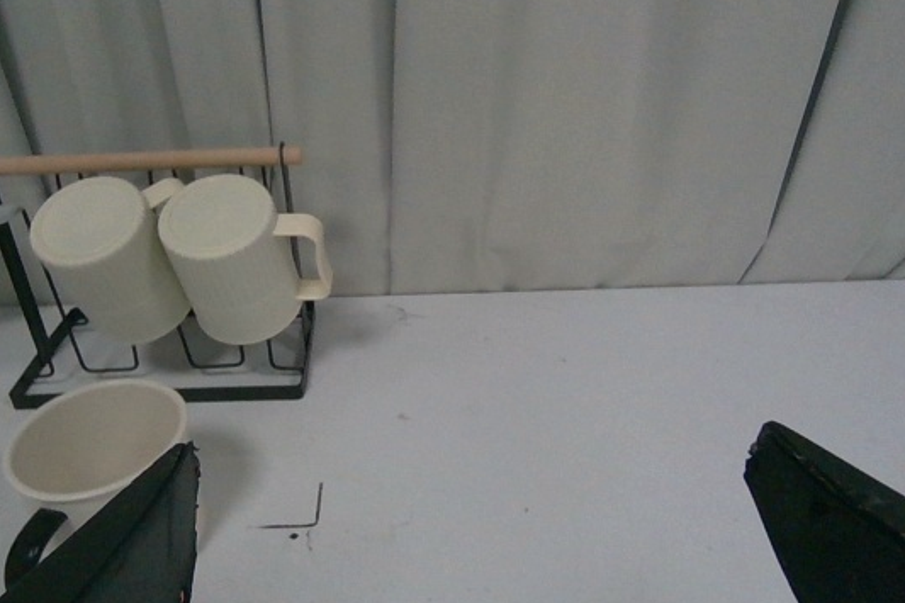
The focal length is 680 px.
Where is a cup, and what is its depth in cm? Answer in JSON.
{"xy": [94, 231], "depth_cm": 41.5}
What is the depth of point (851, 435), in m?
0.46
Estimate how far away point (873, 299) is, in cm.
60.3
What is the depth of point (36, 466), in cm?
35.5
